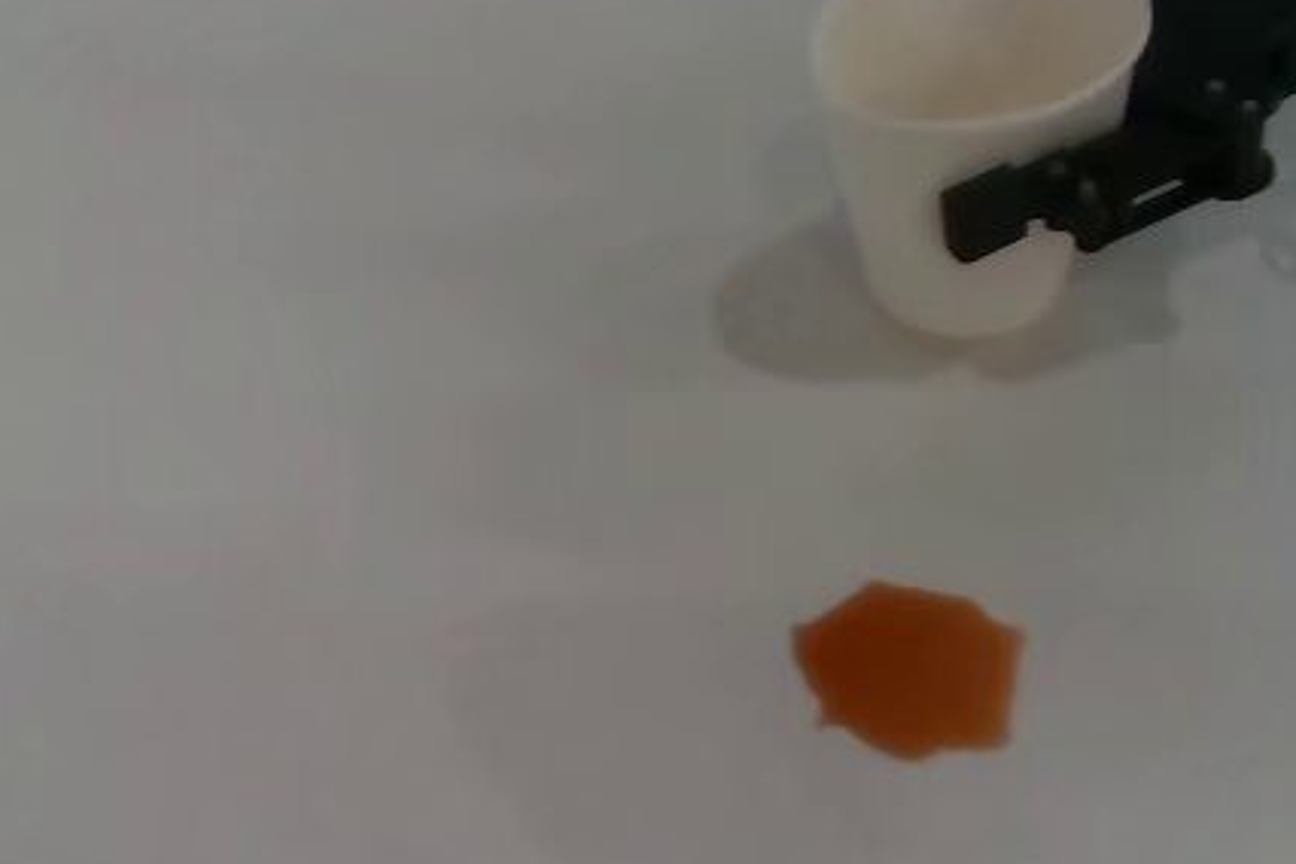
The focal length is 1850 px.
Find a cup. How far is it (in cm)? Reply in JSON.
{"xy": [978, 126], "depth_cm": 40.7}
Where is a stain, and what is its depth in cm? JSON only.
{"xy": [905, 670], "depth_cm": 39.9}
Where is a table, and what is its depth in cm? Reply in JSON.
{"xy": [211, 622], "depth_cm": 40.6}
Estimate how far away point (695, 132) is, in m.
0.542
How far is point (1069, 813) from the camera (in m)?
0.374
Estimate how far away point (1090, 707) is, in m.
0.394
